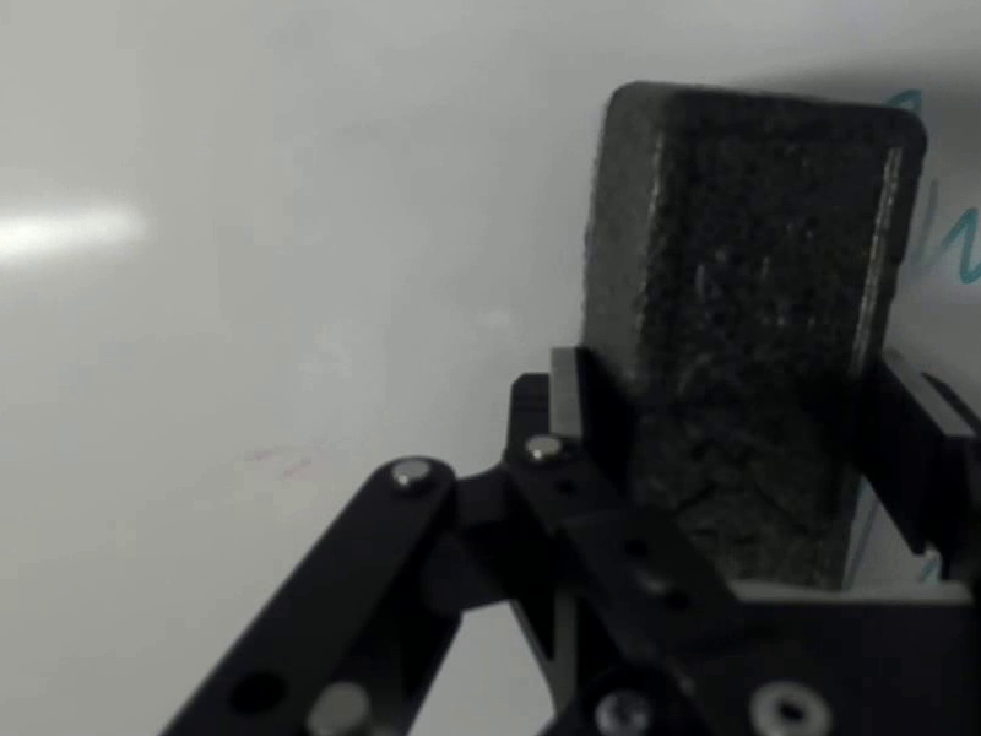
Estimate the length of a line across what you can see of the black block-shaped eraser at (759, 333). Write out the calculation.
Actual span ≈ 5.2 cm
Endpoints: (583, 303), (875, 354)
Span in the image = √((875 - 583)² + (354 - 303)²) = 296 px
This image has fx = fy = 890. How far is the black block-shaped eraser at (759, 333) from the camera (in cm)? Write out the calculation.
Distance from the camera = focal length × actual span / span in the image = 890 × 5.2 / 296 = 15.6 cm
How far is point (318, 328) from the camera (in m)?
0.19
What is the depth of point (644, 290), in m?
0.14
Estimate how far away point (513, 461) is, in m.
0.12
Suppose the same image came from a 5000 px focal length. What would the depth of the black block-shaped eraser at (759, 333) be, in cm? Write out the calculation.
Distance from the camera = focal length × actual span / span in the image = 5000 × 5.2 / 296 = 87.8 cm
